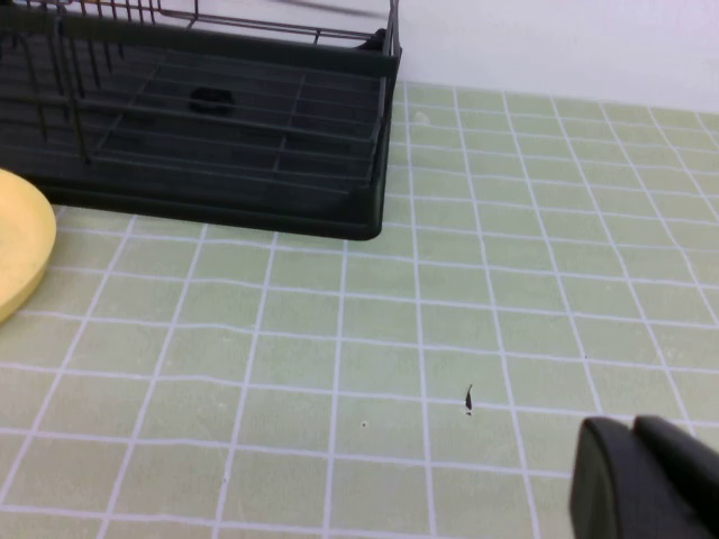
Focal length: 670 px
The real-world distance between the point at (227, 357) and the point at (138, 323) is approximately 5 cm.
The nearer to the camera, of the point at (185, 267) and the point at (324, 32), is the point at (185, 267).
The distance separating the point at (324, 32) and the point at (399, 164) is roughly 16 cm.
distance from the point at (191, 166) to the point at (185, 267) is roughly 8 cm
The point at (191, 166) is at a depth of 43 cm.
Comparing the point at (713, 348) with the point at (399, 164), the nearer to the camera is the point at (713, 348).
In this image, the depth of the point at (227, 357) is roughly 34 cm.
